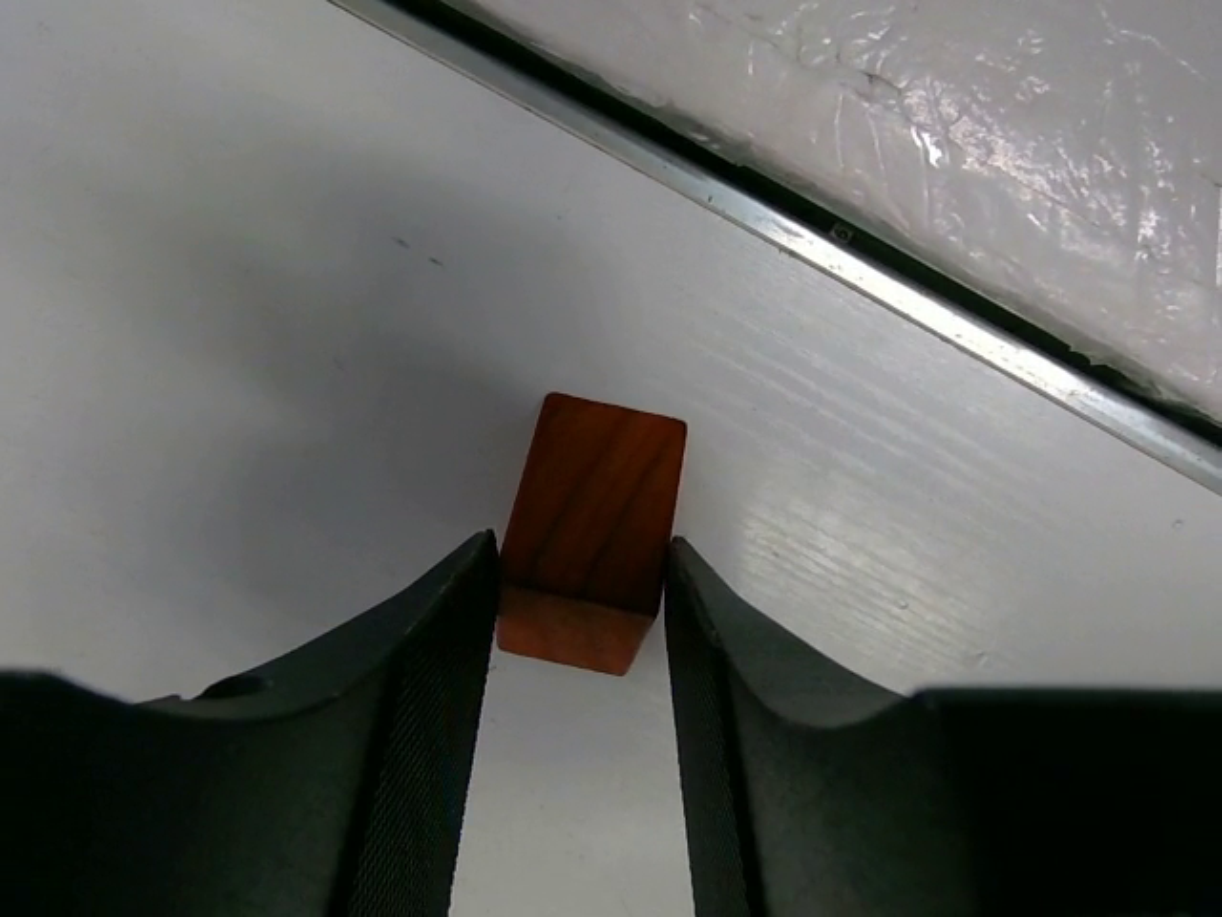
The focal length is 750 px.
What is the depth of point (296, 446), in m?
0.155
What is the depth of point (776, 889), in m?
0.057
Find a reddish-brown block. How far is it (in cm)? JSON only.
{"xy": [592, 530], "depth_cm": 14.0}
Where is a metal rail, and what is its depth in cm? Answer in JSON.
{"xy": [804, 241], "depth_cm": 14.1}
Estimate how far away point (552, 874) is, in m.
0.178
